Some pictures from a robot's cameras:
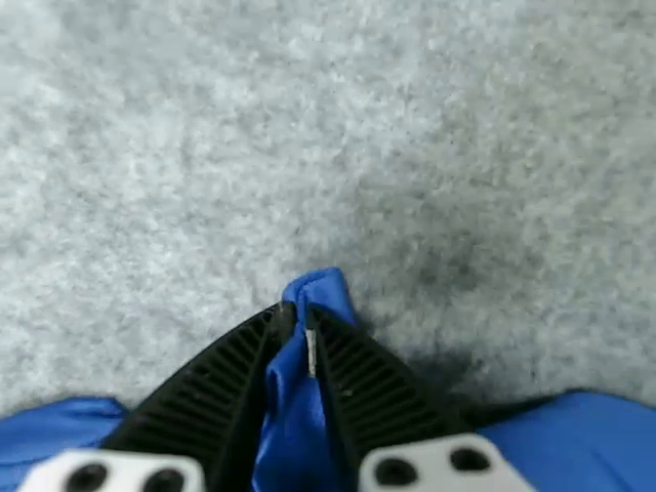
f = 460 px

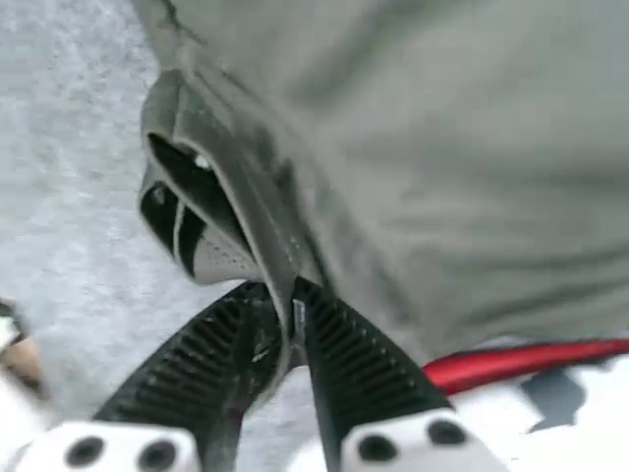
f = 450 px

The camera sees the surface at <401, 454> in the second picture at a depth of 0.07m.
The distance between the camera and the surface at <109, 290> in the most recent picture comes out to 0.19m.
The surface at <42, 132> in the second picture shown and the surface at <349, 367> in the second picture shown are 0.13m apart.
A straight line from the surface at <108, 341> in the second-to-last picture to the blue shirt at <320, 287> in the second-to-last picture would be 0.07m long.
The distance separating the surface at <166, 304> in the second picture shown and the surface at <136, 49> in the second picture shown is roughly 0.10m.
